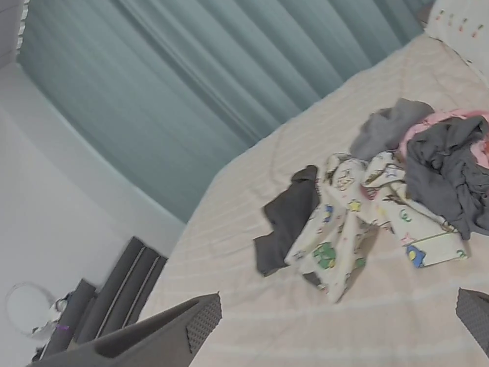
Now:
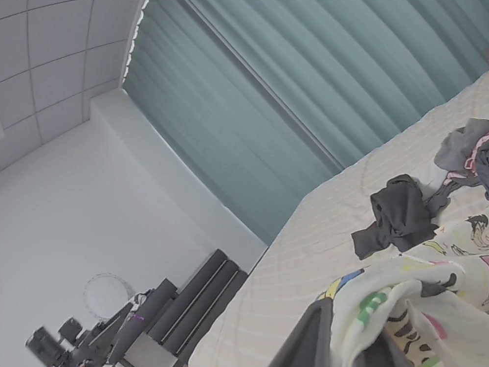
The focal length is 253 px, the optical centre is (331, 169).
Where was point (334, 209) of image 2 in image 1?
[243, 196]
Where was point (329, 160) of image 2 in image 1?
[244, 132]
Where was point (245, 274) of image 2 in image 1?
[164, 260]
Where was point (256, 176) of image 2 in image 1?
[166, 153]
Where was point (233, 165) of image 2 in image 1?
[140, 142]
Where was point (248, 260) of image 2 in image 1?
[169, 244]
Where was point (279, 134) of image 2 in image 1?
[186, 104]
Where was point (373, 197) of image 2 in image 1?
[266, 209]
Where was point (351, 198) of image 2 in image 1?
[260, 183]
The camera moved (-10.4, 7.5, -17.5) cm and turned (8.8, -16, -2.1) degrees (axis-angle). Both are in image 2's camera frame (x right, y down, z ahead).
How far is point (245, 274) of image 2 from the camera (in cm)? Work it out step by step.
In image 1: (164, 260)
Lens distortion: too large to triangulate
Estimated depth: about 274.2 cm
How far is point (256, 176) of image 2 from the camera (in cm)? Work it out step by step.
In image 1: (166, 153)
Lens distortion: too large to triangulate
Estimated depth: about 253.3 cm
